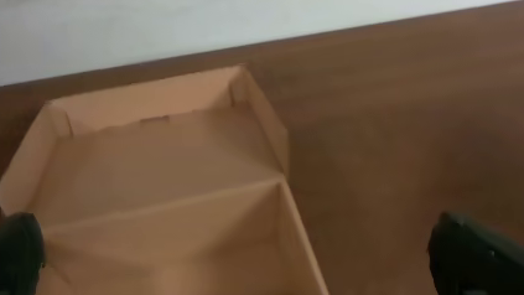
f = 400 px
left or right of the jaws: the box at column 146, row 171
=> Left
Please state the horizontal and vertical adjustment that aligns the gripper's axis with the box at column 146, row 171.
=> Left 7.6 cm; down 13.1 cm
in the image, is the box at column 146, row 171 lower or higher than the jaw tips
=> Higher
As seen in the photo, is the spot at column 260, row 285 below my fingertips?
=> Yes
